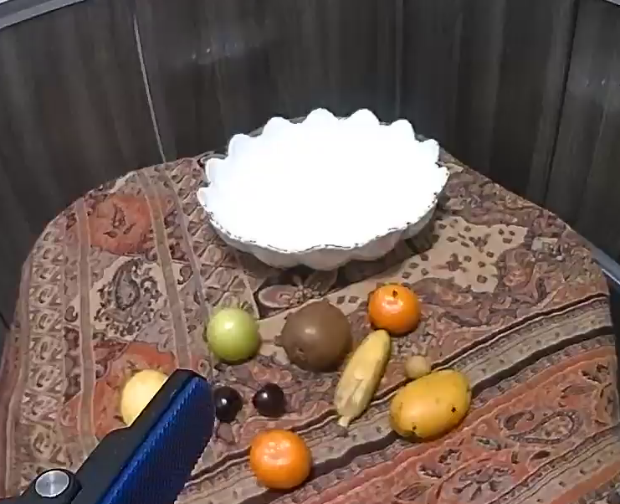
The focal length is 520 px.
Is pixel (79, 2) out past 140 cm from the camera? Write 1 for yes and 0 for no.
0
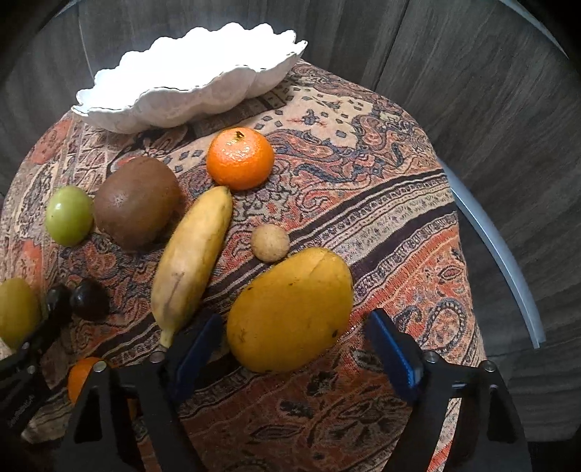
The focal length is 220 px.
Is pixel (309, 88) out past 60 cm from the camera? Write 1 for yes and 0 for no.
0
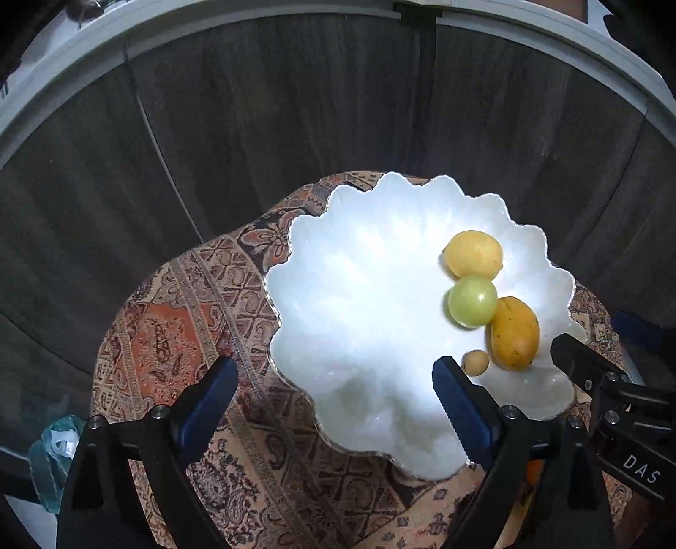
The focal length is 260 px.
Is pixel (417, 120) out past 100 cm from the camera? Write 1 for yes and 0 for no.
0
